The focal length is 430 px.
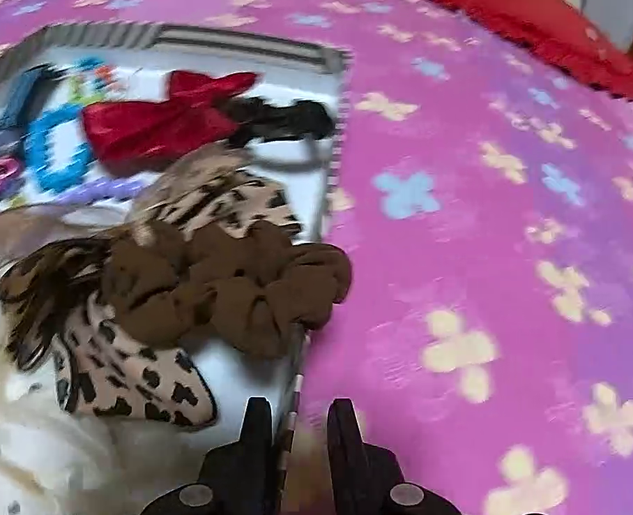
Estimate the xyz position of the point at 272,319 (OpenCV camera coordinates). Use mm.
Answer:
(-12, 16, 114)

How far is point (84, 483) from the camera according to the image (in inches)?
3.58

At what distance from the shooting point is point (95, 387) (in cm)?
10.4

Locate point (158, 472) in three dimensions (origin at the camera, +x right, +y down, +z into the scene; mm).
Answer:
(-46, 62, 108)

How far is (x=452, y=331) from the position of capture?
0.173 meters

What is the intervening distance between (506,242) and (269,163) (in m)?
0.132

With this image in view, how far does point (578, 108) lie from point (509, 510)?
462 millimetres

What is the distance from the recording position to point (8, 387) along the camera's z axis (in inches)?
3.90

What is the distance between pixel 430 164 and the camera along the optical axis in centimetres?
24.9

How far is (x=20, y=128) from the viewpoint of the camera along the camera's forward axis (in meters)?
0.186

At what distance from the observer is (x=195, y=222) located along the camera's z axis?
0.459 ft

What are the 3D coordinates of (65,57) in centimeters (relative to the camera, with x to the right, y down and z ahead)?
(-17.6, -15.0, 24.7)

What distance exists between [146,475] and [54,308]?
0.057 metres

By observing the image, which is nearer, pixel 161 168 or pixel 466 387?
pixel 466 387

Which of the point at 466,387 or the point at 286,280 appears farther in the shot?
the point at 466,387

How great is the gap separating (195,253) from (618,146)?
469 mm

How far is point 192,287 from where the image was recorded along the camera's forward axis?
11.7 centimetres

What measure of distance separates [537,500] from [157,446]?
5.49 inches

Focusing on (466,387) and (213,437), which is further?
(466,387)

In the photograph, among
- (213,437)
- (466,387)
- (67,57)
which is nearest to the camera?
(213,437)

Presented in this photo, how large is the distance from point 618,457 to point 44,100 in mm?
361

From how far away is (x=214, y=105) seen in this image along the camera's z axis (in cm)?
20.1

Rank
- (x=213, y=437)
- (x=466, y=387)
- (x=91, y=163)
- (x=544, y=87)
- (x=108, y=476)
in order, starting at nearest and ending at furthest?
(x=108, y=476) < (x=213, y=437) < (x=466, y=387) < (x=91, y=163) < (x=544, y=87)
